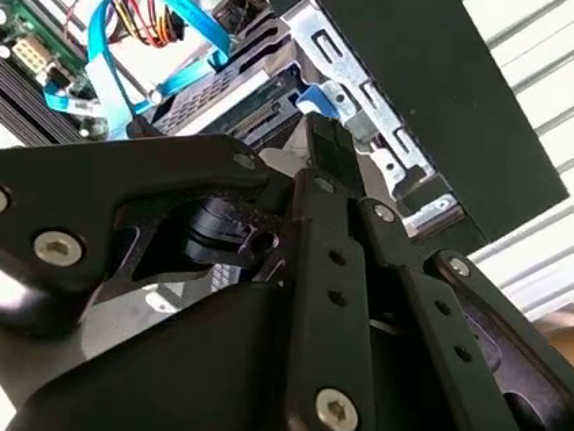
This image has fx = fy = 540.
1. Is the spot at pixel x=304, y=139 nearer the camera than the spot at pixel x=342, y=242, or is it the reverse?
The spot at pixel x=342, y=242.
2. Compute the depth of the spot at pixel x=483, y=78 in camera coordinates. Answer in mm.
177 millimetres.
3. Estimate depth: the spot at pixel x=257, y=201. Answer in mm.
115 millimetres.
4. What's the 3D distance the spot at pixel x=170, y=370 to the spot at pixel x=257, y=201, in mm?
53 millimetres.
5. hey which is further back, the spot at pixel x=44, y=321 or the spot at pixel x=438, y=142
The spot at pixel x=438, y=142.
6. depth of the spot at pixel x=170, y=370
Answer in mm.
68 millimetres.
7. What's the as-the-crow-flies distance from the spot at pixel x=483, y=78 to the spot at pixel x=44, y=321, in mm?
156 millimetres.
